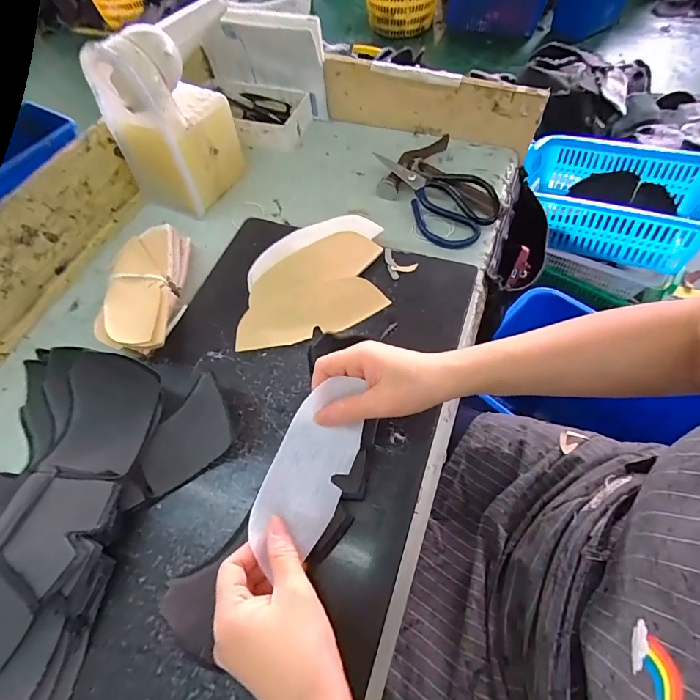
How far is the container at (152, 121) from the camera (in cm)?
53.8
